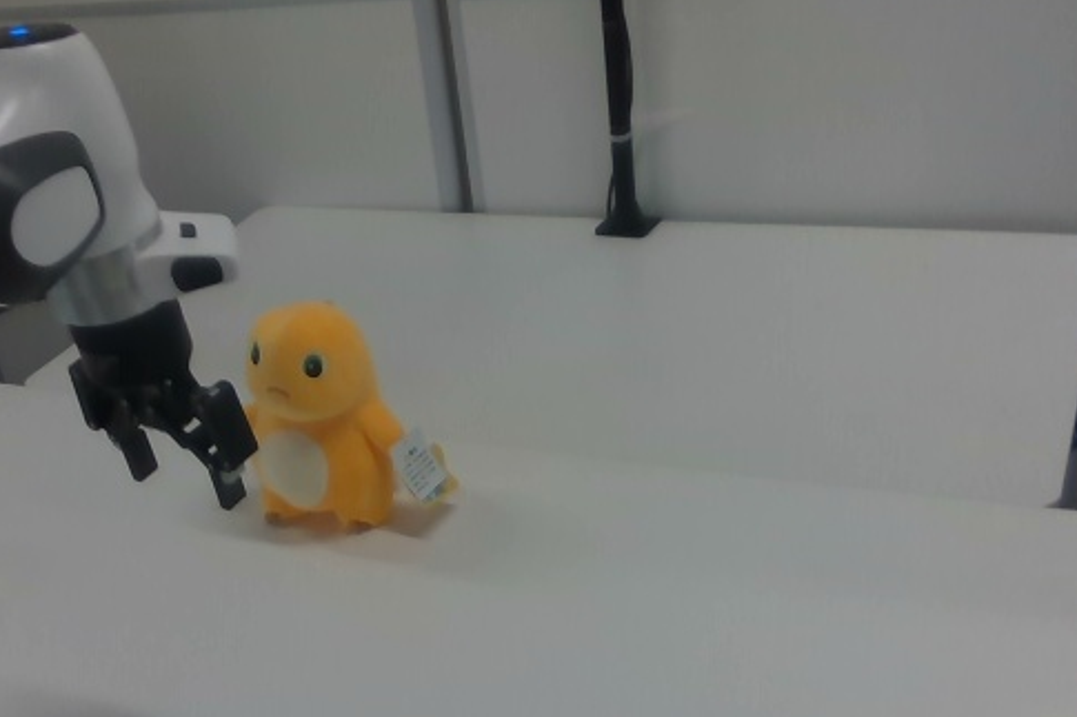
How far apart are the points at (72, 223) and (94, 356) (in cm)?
13.7
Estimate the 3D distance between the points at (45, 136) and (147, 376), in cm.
18.5
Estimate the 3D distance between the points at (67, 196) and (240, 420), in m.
0.213
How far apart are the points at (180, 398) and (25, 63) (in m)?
0.245
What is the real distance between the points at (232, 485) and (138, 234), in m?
0.196
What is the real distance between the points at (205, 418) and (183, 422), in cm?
3.7
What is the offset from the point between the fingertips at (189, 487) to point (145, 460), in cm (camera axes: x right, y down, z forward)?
-3.7, -2.1, 1.7
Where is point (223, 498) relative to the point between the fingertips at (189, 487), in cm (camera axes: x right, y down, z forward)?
3.1, 0.9, -4.0
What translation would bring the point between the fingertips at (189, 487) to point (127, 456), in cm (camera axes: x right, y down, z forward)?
-4.7, -2.3, 0.2
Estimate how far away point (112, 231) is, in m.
0.842
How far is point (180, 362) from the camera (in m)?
0.921
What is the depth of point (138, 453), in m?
1.021
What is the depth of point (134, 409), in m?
0.965
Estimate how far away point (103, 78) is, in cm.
81.4
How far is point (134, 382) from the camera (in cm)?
90.9
